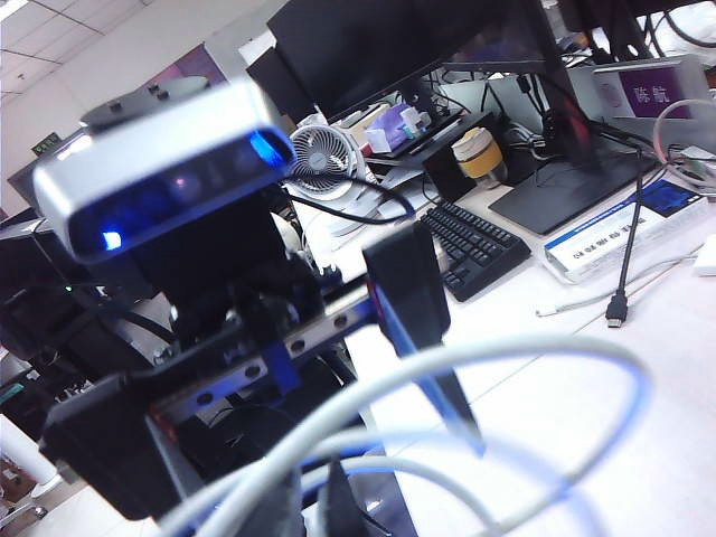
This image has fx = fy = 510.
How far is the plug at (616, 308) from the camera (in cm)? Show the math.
Physical size ≈ 3.9 cm
Opposite edges: (616, 293), (616, 327)
Size in pixels = 327 - 293 = 34 px
Distance = focal length · physical size / size in pixels = 510 · 3.9 / 34 = 58.5 cm
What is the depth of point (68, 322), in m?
0.476
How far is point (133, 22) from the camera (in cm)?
511.5
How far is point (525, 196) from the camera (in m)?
0.939
